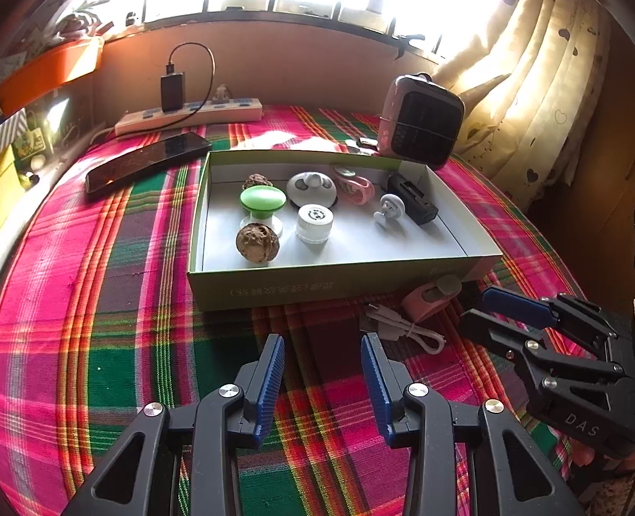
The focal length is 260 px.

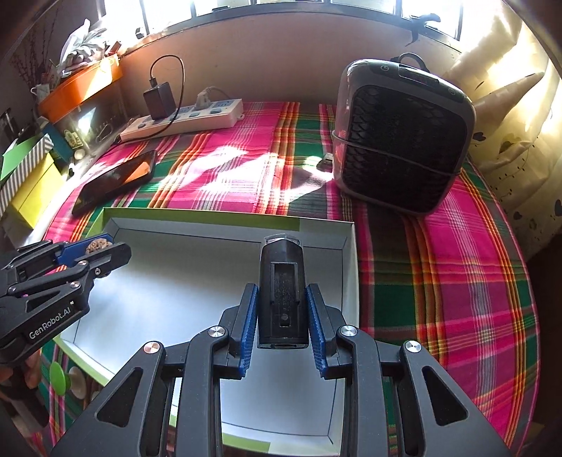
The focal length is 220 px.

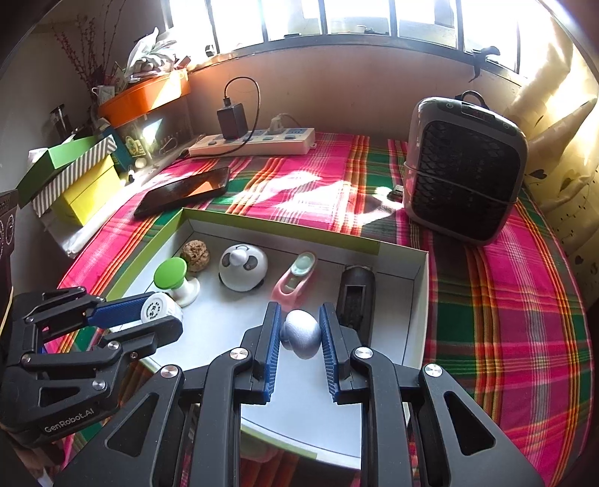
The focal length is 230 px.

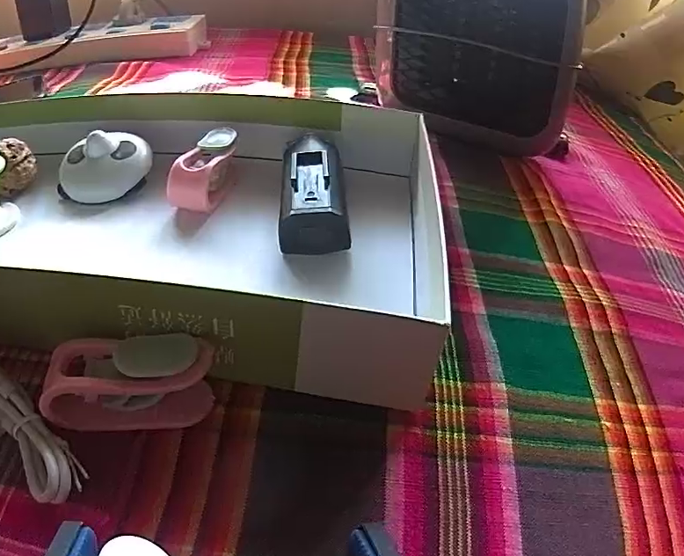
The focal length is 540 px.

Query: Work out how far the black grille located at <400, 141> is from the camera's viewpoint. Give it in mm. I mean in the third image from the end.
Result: 133
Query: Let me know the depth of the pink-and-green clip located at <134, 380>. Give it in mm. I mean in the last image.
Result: 129
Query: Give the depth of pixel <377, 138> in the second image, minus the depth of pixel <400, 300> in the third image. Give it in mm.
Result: -23
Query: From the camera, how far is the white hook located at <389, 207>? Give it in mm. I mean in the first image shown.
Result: 227
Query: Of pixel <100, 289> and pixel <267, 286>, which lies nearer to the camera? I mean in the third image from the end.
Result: pixel <267, 286>
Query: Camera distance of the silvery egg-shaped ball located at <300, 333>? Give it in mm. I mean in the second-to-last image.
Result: 103
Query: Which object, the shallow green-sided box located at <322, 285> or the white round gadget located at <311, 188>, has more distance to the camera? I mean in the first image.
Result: white round gadget
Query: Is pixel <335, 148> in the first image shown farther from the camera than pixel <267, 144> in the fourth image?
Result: yes
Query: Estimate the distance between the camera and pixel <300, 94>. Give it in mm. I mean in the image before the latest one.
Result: 423
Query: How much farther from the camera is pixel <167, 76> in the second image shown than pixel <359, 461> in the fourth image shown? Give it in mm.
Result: 221
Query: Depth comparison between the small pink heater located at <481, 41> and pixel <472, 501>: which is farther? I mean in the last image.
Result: small pink heater located at <481, 41>
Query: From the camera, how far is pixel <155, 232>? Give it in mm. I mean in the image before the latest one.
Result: 265
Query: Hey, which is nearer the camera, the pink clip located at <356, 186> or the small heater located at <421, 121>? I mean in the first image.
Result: pink clip
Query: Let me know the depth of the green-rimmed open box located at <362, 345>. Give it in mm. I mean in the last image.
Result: 141
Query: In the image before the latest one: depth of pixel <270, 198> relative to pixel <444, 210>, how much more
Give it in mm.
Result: 96
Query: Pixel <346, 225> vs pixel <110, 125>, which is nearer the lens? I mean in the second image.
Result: pixel <346, 225>
